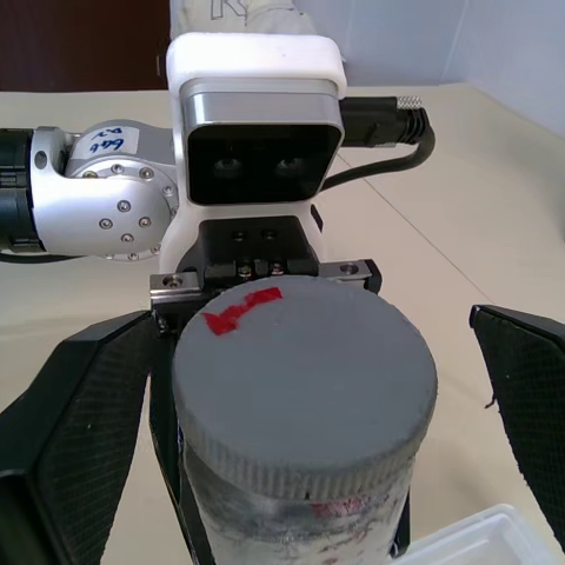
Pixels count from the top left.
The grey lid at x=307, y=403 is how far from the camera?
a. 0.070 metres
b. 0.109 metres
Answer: a
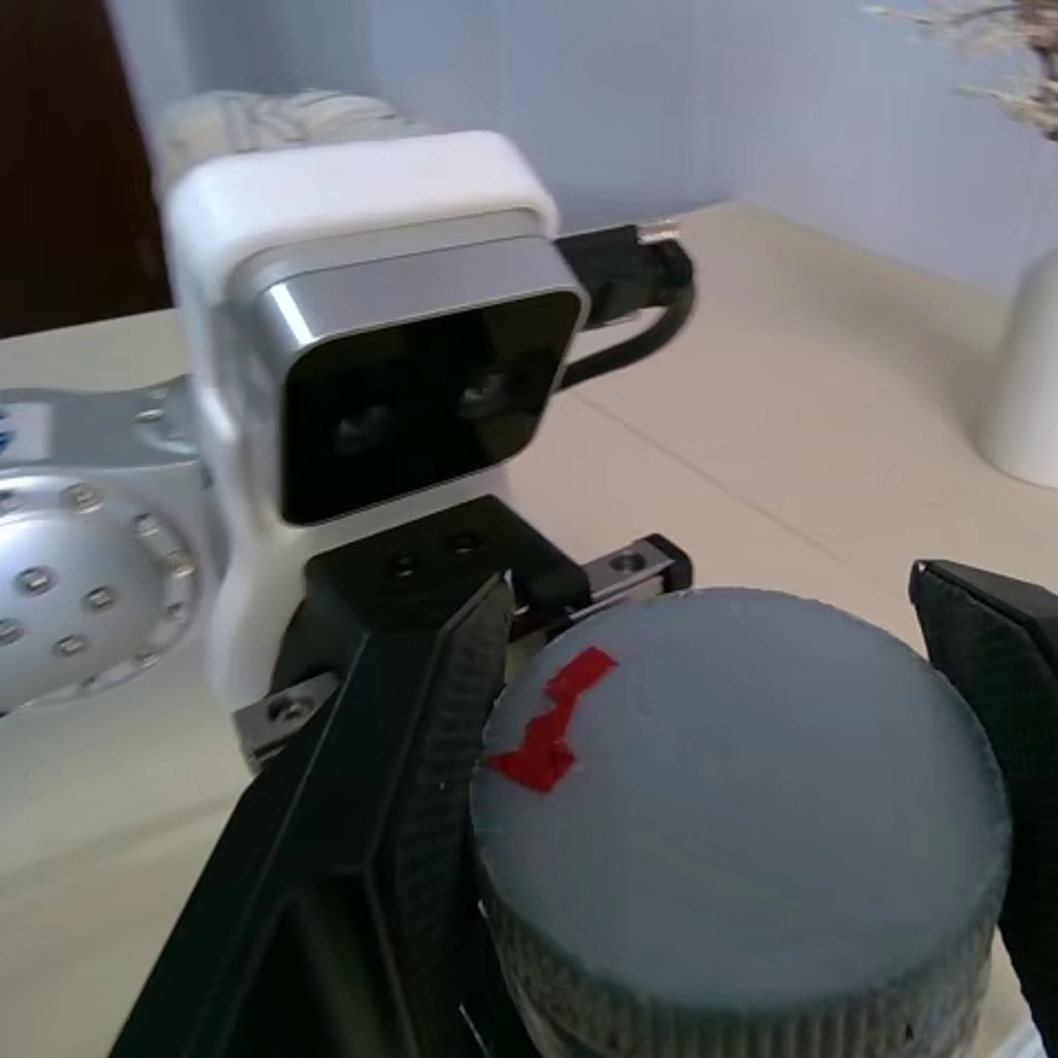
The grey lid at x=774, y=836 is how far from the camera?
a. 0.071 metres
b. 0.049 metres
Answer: a
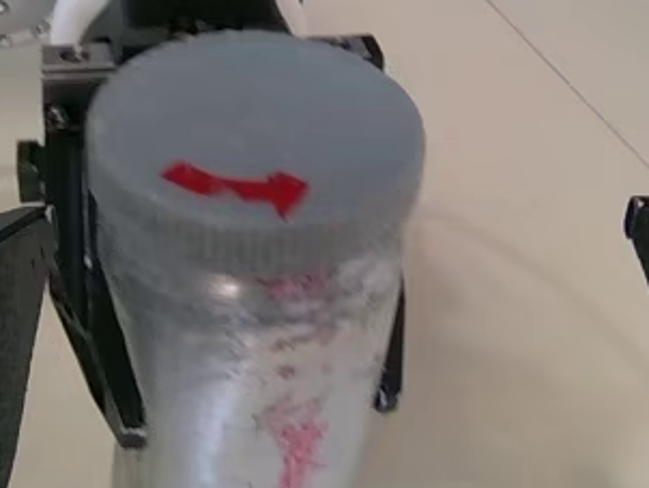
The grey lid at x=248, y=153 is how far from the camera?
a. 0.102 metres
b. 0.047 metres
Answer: a
